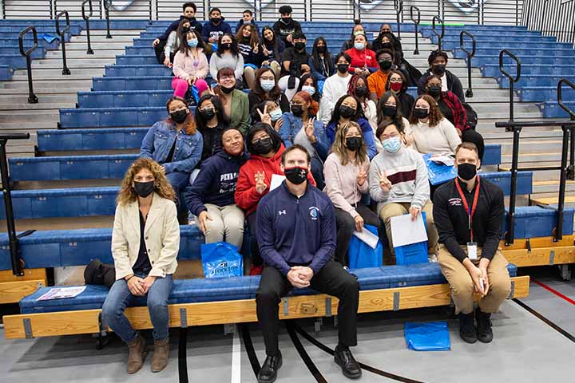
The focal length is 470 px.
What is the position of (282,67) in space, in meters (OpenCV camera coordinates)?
(-0.07, -1.59, 6.03)

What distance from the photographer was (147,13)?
12500 millimetres

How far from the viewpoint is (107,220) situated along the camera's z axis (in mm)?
4039

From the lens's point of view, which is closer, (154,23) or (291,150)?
(291,150)

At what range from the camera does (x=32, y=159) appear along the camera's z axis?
14.3ft

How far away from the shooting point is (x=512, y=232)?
374 cm

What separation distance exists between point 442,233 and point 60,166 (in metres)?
3.45

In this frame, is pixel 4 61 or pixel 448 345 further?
pixel 4 61

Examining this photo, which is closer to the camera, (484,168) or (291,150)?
(291,150)

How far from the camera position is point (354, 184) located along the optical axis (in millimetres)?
3570

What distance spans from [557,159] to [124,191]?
477cm

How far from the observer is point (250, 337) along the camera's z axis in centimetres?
312

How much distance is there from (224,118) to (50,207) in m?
1.63

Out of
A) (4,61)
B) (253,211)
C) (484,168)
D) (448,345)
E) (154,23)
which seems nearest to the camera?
(448,345)

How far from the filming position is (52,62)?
714 centimetres

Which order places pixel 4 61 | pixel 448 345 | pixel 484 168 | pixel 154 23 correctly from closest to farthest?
pixel 448 345 < pixel 484 168 < pixel 4 61 < pixel 154 23

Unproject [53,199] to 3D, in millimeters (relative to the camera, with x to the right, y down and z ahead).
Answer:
(-1923, 62, 3859)

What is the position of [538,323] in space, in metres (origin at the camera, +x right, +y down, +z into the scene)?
(1.70, 0.90, 3.19)

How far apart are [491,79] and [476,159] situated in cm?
501

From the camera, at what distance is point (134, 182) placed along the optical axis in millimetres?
2930

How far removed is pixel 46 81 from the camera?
6.39 metres

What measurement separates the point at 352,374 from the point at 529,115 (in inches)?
203

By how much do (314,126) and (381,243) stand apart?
1243 mm
